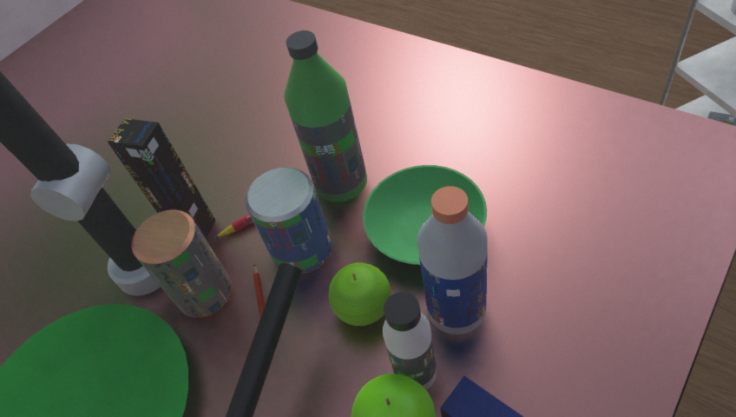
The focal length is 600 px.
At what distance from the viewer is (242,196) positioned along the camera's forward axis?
77.9 centimetres

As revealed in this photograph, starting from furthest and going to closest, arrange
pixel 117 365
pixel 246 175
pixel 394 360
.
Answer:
pixel 246 175, pixel 117 365, pixel 394 360

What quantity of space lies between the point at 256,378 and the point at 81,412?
243 mm

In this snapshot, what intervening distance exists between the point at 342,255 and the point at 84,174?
0.287 metres

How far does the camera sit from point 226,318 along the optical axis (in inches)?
26.45

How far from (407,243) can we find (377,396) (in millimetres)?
214

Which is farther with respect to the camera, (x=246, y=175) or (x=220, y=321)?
(x=246, y=175)

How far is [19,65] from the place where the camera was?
3.420ft

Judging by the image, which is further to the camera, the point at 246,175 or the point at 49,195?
the point at 246,175

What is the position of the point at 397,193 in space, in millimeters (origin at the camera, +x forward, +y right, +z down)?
(724, 35, -18)

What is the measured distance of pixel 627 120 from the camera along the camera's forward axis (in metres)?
0.761

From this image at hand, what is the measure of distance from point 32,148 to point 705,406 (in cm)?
127.4

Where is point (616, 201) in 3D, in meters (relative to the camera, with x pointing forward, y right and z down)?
(0.690, 0.287, -0.009)

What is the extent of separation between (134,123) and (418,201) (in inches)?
13.04

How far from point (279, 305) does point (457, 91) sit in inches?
17.46

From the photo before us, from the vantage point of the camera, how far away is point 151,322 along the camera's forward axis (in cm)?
66.1

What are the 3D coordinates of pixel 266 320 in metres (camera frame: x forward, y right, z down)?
(0.530, -0.090, 0.099)

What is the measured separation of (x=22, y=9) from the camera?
1.058 meters

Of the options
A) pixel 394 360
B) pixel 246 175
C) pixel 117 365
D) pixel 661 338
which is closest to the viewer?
pixel 394 360

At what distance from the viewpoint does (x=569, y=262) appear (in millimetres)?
650

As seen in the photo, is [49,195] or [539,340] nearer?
[49,195]

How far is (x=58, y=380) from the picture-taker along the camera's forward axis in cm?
65.1

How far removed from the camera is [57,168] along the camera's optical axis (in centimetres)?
55.6
